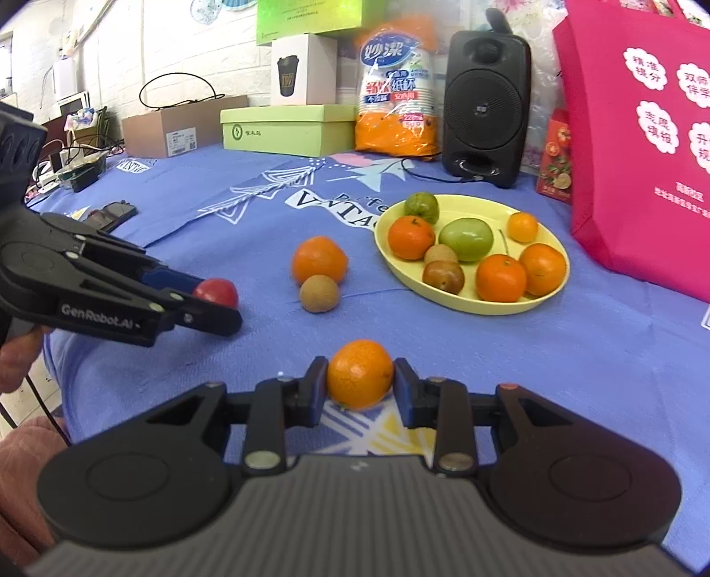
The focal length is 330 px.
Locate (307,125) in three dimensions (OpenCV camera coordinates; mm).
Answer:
(-85, -270, 508)

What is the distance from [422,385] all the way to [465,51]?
0.466 meters

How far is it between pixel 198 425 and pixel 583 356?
9.07 inches

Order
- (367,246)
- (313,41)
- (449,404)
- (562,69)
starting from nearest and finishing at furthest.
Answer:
(449,404) < (367,246) < (562,69) < (313,41)

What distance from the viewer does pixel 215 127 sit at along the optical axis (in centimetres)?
69.3

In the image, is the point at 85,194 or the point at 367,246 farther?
the point at 85,194

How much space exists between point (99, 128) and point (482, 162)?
5.662ft

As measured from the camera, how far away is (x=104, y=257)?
16.2cm

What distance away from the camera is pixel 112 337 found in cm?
11.2

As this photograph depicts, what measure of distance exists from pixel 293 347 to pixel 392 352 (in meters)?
0.061

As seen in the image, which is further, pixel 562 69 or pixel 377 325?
pixel 562 69

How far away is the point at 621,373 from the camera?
16.9 centimetres

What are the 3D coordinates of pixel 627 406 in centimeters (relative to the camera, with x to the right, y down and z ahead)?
(17.0, 7.7, 14.5)

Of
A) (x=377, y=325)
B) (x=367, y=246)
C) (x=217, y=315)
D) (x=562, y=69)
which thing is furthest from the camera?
(x=562, y=69)

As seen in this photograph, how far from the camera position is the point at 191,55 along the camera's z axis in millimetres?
752

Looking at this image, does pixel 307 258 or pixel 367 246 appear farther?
pixel 367 246

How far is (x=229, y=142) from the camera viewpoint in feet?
2.044

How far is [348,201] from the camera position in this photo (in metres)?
0.371

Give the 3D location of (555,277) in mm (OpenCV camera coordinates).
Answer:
(154, -6, 223)

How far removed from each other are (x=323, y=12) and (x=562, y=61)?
415 mm

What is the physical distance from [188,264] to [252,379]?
153 mm

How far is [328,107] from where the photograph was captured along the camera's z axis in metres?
0.485

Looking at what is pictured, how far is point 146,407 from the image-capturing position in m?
0.150
